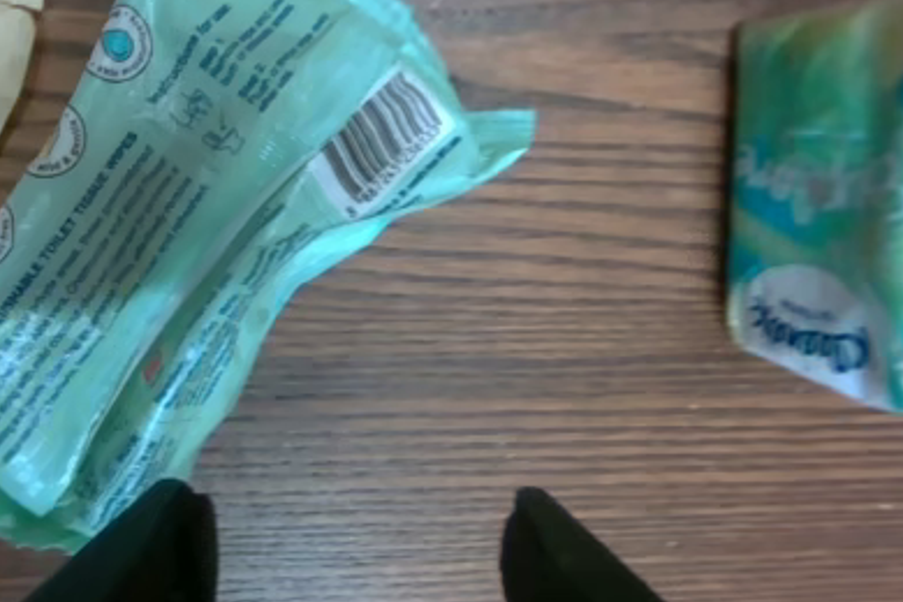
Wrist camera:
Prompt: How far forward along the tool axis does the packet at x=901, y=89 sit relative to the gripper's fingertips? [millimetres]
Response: 57

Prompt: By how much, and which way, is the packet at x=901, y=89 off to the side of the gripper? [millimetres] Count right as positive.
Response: 95

